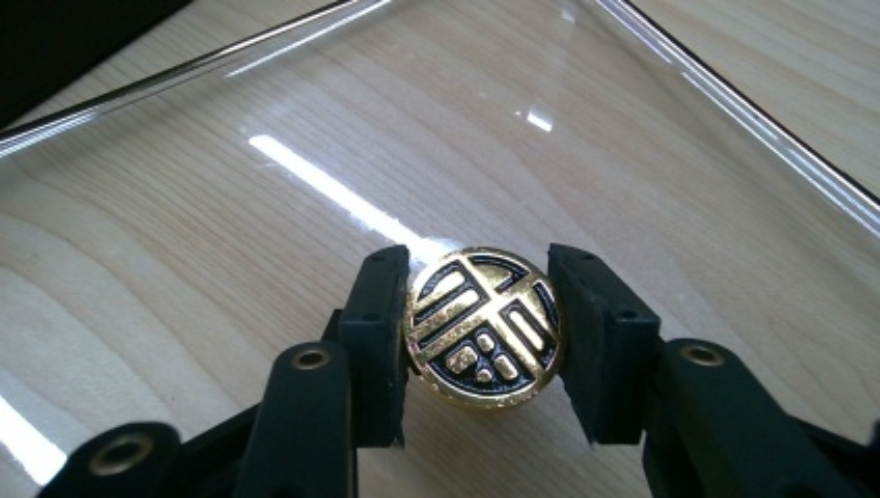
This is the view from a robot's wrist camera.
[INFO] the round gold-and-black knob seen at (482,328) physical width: 27 millimetres.
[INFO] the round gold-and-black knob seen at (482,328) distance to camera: 77 millimetres.
